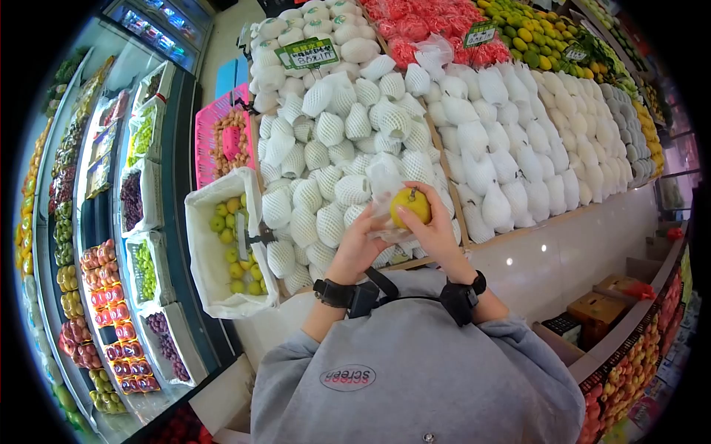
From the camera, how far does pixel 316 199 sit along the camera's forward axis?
1.977 feet

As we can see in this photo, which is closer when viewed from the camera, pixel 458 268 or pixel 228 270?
pixel 458 268

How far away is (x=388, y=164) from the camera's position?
1.646 ft

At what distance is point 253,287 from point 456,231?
2.352ft

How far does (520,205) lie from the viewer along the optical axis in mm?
529

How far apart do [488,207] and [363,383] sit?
0.551 meters

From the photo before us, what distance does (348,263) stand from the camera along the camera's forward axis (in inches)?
14.07

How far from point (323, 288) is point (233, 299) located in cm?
46.9

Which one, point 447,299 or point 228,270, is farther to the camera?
point 228,270

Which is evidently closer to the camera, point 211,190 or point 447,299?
point 447,299

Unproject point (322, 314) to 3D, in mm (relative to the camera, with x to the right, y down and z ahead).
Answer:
(-63, 123, 355)

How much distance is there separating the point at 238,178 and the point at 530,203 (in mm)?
910

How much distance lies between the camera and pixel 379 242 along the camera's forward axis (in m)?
0.375

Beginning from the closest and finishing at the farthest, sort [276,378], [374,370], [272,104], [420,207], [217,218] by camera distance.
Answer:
[374,370] < [276,378] < [420,207] < [272,104] < [217,218]

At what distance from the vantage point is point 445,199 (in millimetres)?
599

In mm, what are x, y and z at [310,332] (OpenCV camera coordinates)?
(-83, 155, 348)

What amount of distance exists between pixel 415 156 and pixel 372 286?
32.7cm

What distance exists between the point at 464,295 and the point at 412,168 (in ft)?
1.063

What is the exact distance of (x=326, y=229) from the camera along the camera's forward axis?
545mm

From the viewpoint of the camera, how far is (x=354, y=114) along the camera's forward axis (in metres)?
0.566

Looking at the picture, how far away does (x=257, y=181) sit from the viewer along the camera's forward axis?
638 millimetres

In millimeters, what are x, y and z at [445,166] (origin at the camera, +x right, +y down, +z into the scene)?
(246, -210, 602)

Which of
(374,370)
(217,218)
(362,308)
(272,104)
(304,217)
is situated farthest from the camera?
(217,218)
